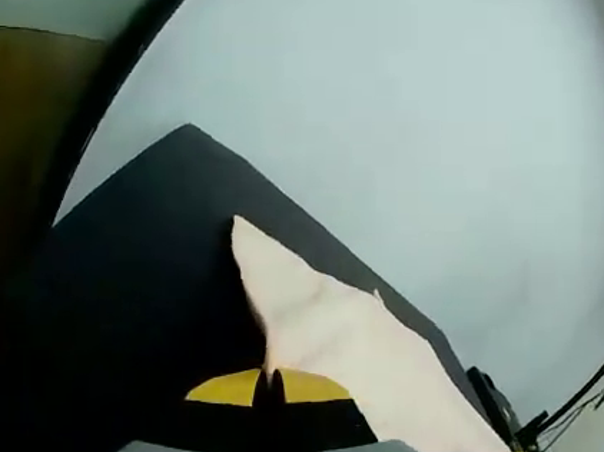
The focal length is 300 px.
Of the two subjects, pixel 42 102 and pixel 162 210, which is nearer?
pixel 162 210

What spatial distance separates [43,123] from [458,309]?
1436 millimetres

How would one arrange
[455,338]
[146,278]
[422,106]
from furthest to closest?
[455,338] > [422,106] > [146,278]

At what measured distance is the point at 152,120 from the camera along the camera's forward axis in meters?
0.602

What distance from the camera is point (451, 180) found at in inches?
31.65

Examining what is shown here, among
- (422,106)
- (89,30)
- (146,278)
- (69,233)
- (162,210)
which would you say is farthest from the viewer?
(422,106)

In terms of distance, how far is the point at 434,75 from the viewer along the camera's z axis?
0.660 meters

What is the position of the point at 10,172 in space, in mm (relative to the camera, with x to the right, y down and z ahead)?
(-575, -116, 388)

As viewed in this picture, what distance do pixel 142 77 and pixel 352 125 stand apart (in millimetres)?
500

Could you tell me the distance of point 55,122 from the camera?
460 mm

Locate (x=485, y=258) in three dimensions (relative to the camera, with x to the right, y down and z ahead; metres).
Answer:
(0.689, 0.112, 0.975)

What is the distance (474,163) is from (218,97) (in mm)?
731

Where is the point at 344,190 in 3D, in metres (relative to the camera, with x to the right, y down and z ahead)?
(0.108, -0.089, 0.765)

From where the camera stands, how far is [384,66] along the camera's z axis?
0.636m

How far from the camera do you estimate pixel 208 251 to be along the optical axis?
0.291 m

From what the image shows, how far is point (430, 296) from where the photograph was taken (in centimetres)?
100.2

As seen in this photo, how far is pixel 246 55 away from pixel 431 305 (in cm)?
99.6

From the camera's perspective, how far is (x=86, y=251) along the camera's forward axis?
0.170 meters

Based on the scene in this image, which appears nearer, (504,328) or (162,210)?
(162,210)

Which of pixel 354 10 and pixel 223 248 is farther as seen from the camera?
pixel 354 10

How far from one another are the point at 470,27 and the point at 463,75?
150 millimetres

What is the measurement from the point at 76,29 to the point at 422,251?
1032mm

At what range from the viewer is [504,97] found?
0.711 meters
